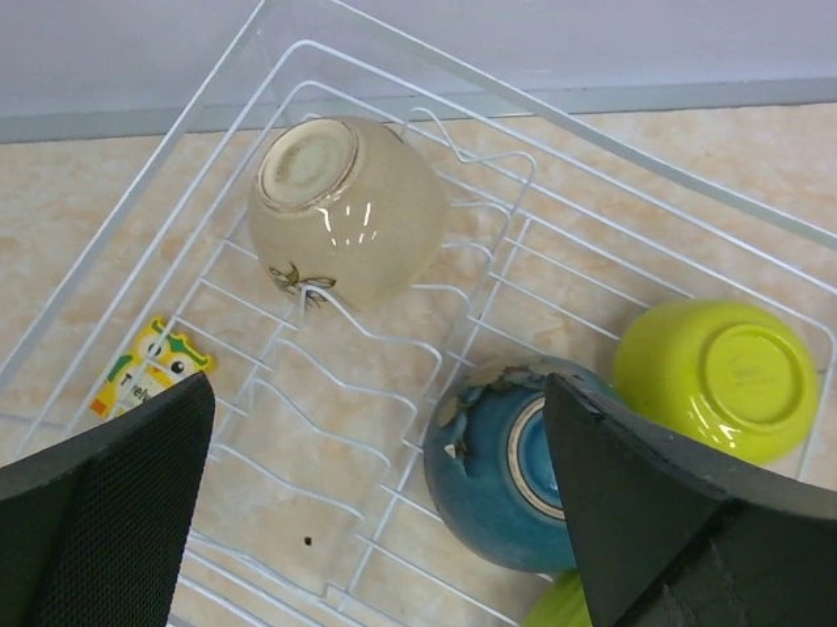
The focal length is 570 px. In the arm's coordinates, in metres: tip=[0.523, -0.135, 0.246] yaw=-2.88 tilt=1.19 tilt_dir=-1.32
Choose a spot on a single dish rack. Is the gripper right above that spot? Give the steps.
Single dish rack: at (324, 433)
Where the gripper would land: (363, 457)
Offset right in the picture ≈ -0.025 m
Offset up in the picture ≈ 0.015 m
Picture right, in the arm's axes = (cos(yaw), sin(yaw)) = (cos(-2.88), sin(-2.88)) = (-0.966, -0.259)
Picture up, in the arm's axes = (-sin(yaw), cos(yaw)) = (0.259, -0.966)
Move = offset right · picture right + offset up · picture up = -0.025 · (-0.966, -0.259) + 0.015 · (0.259, -0.966) = (0.028, -0.008) m
Goal = tip + move = (0.523, -0.135) + (0.028, -0.008) = (0.551, -0.143) m
Length of the move = √(0.028² + (-0.008)²) = 0.029 m
Lined up (within 0.02 m)? 0.029 ≥ 0.02, so no
